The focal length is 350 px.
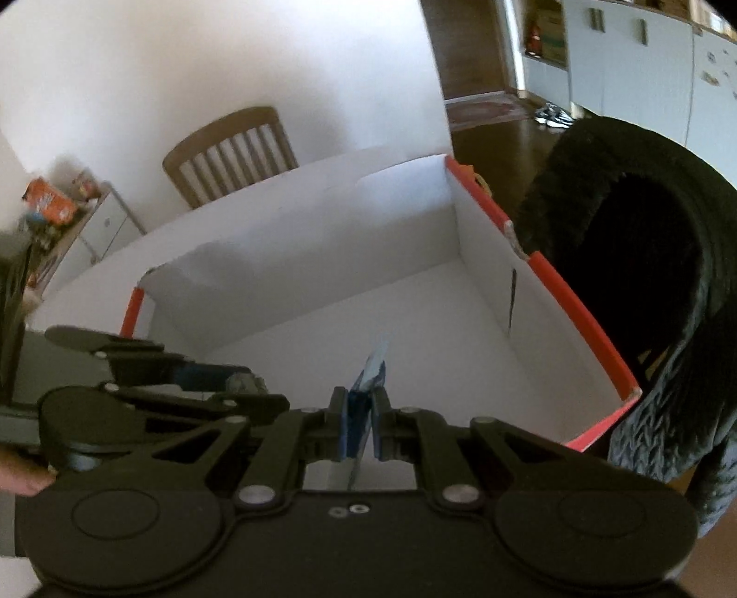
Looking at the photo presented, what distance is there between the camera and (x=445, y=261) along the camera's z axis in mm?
307

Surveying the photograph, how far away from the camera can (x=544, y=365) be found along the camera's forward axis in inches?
7.18

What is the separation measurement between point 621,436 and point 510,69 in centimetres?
293.2

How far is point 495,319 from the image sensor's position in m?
0.259

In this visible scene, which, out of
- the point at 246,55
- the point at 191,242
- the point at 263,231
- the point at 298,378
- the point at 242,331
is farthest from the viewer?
the point at 246,55

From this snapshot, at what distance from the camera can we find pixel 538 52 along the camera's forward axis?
1.817 meters

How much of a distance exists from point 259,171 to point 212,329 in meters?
0.993

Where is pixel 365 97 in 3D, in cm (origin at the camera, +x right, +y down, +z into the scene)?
(-0.8, -68.8, 103.4)

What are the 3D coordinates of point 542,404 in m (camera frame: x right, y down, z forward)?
(0.116, 0.069, 0.201)

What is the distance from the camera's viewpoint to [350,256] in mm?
284

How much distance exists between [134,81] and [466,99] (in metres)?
2.501

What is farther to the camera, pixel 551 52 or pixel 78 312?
pixel 551 52

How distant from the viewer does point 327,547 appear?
4.2cm

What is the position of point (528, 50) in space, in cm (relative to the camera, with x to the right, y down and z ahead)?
(121.7, -189.7, 190.7)

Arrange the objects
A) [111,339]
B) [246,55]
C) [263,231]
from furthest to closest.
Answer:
[246,55] → [263,231] → [111,339]

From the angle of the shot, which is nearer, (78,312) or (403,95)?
(78,312)

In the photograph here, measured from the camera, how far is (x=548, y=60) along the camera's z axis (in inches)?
69.38

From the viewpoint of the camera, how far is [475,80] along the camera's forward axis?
2372 millimetres

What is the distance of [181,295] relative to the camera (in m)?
0.266

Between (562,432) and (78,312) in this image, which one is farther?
(78,312)

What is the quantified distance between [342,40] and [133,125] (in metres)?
0.770

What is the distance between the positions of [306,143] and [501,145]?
1.366 meters

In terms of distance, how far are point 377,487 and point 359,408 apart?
4.29 inches
